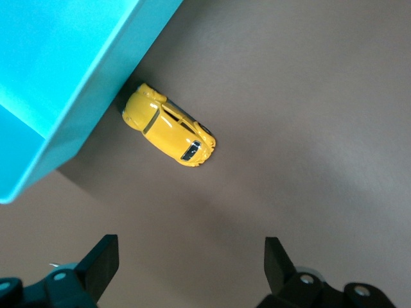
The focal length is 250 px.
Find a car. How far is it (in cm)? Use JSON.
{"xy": [168, 133], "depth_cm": 25.7}
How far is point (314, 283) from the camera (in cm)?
10.1
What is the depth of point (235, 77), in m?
0.26
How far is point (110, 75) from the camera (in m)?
0.21
